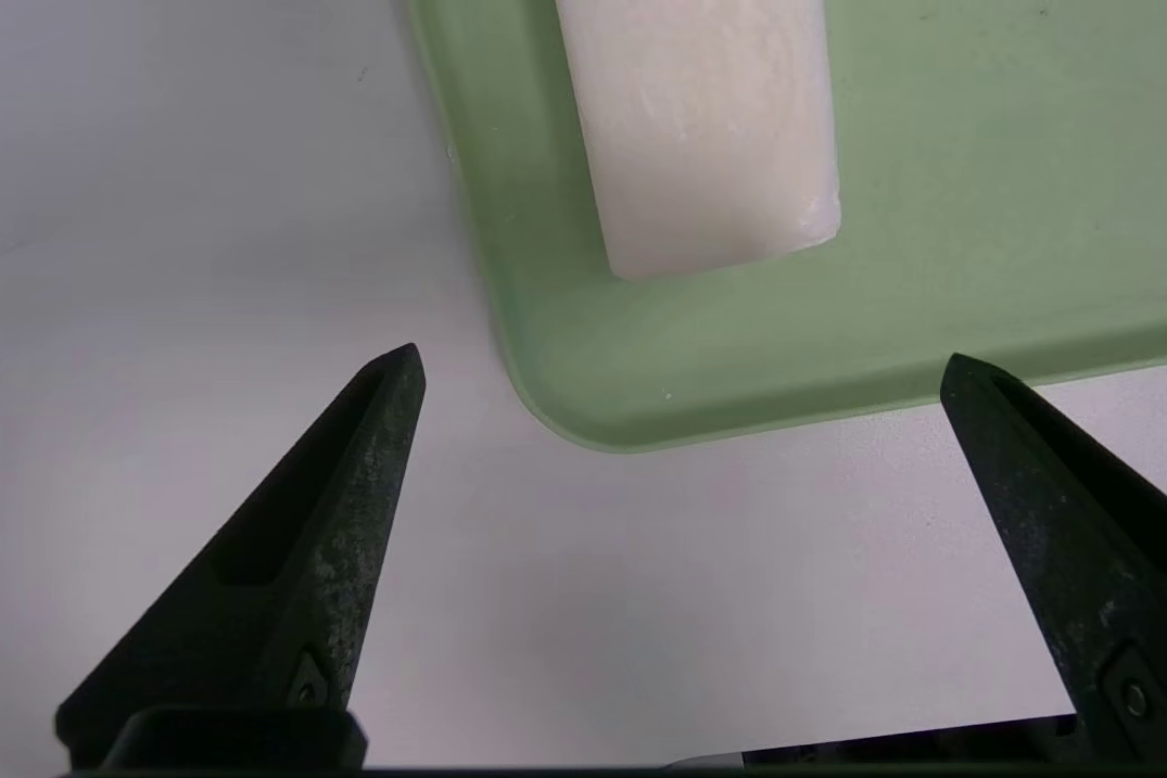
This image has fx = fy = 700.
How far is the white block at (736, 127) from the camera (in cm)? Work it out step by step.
True size ≈ 6.0 cm
Edges: (583, 141), (834, 119)
Size in the image = √((834 − 583)² + (141 − 119)²) = 252 px
Distance = focal length × true size / size in the image = 700 × 6.0 / 252 = 16.7 cm
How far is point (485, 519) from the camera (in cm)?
23.9
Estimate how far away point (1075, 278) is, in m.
0.20
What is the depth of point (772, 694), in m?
0.26
